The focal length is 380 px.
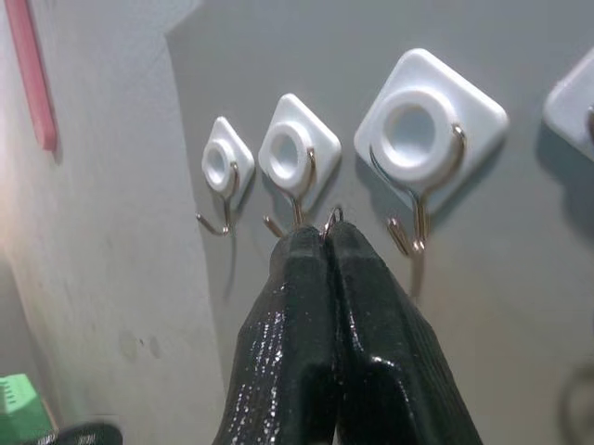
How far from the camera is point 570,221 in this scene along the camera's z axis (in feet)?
0.33

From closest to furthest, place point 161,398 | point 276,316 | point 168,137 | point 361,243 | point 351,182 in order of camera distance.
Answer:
point 276,316
point 361,243
point 351,182
point 168,137
point 161,398

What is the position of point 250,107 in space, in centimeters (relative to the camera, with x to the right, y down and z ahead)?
(-2.3, -5.9, 19.7)

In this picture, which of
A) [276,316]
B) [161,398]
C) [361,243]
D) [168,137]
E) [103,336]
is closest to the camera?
[276,316]

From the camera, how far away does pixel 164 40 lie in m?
0.25

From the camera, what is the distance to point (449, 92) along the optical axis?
11.4 cm

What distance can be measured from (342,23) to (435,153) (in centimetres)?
6.5

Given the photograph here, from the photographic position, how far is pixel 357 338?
6.1cm

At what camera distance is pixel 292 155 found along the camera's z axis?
0.17 metres

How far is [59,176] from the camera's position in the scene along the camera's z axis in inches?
22.71

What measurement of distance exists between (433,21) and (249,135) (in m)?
0.11

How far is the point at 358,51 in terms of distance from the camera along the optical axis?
0.14 m

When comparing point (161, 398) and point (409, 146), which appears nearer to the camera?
point (409, 146)

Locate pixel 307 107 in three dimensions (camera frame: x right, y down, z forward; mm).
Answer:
(6, -49, 164)

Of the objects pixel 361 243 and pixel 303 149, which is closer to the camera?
pixel 361 243

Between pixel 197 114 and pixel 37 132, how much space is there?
43.5cm

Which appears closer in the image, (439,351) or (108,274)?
(439,351)

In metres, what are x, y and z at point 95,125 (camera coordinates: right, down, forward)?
(-0.209, -0.099, 0.398)

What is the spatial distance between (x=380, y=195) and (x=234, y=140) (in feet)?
0.32

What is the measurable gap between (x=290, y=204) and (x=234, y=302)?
0.10 metres

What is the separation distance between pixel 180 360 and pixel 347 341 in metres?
0.35

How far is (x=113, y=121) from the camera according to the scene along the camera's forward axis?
0.35m

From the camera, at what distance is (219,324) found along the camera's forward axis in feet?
0.94
